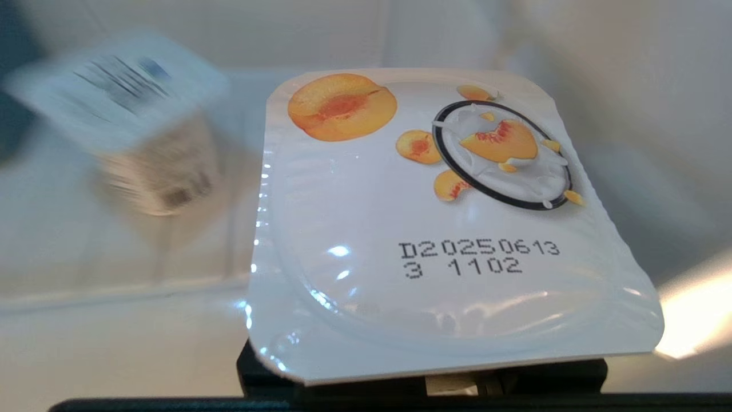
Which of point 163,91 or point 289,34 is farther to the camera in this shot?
point 289,34

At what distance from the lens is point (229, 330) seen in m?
0.185

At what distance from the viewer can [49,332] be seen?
0.176 metres

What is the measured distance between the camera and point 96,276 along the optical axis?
0.193 m

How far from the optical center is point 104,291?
189 millimetres

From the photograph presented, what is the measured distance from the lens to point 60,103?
174 millimetres

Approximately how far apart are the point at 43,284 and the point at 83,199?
5.3 cm

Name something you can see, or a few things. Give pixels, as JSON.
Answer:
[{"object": "foil-lidded cup", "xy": [445, 223]}]

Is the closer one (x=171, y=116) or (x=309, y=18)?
(x=171, y=116)

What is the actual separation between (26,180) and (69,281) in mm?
80

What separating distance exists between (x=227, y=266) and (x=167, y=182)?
0.057 meters

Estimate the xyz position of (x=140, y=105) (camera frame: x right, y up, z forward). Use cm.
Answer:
(-11.4, 5.0, 18.6)

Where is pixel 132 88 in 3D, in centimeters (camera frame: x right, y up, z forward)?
(-12.1, 6.0, 19.0)

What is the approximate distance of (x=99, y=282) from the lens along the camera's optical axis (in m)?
0.191

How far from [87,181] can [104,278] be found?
0.070m

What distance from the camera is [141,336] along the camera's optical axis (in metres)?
0.179

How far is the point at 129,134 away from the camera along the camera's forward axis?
6.99 inches
